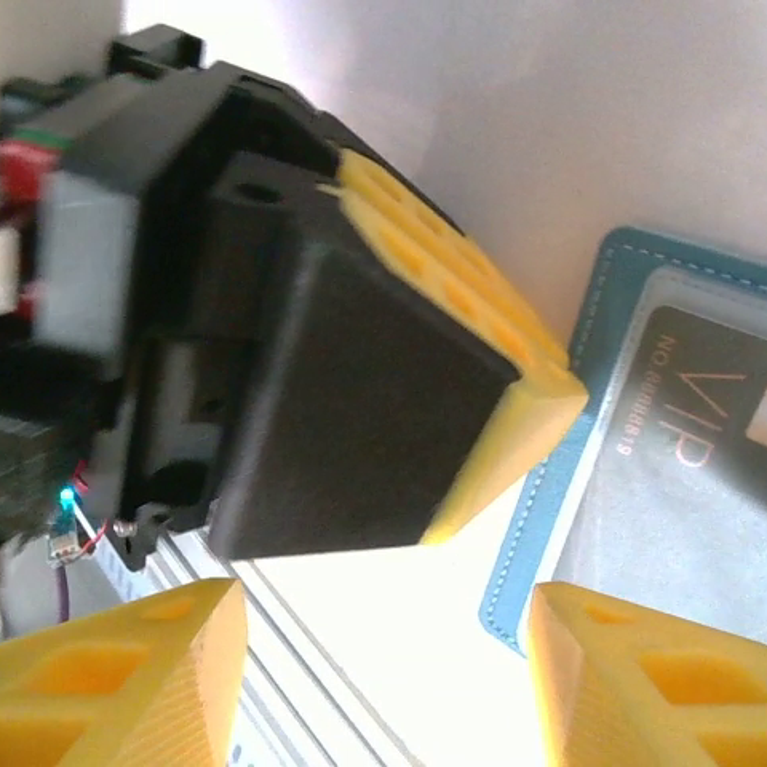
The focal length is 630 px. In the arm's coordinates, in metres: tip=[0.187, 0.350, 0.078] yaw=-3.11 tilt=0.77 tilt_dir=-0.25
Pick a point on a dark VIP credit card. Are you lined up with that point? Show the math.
Dark VIP credit card: pixel (735, 515)
Where the gripper would land if lowered straight down: (587, 475)
Error right in the picture ≈ 0.031 m
Error up in the picture ≈ 0.001 m
Picture right, in the arm's axes = (cos(yaw), sin(yaw)) = (cos(-3.11), sin(-3.11)) = (-1.000, -0.032)
Picture up, in the arm's axes = (-sin(yaw), cos(yaw)) = (0.032, -1.000)
Move = error right × picture right + error up × picture up = 0.031 × (-1.000, -0.032) + 0.001 × (0.032, -1.000) = (-0.031, -0.002) m
Target = tip + move = (0.187, 0.350) + (-0.031, -0.002) = (0.156, 0.348) m
Length of the move = √((-0.031)² + (-0.002)²) = 0.031 m
Lined up (within 0.02 m)? 0.031 ≥ 0.02, so no
